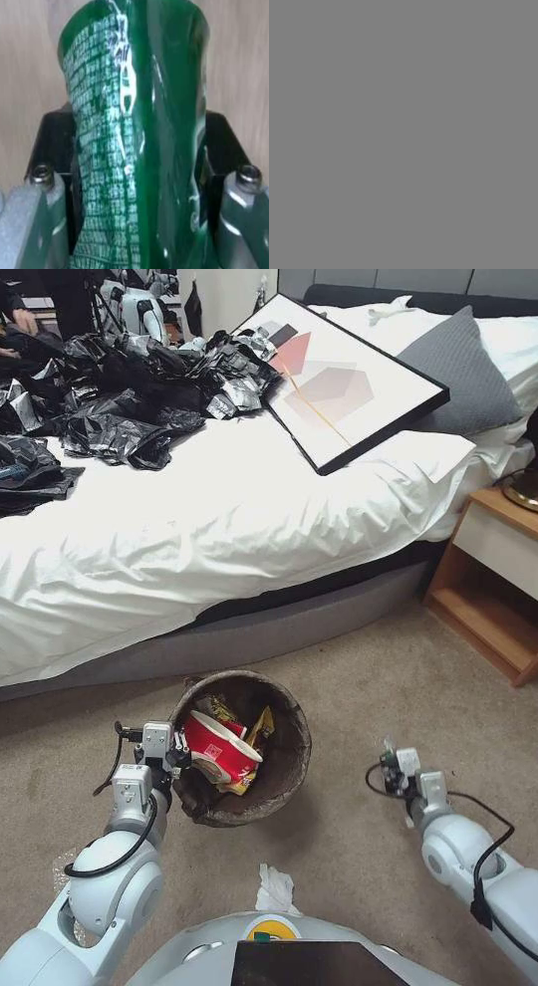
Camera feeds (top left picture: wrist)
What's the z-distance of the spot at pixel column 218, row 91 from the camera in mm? 294mm.
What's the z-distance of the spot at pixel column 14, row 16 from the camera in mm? 273mm.
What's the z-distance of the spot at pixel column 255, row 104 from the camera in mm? 297mm.
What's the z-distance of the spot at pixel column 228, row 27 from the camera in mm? 328mm.
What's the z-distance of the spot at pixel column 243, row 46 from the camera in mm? 322mm.
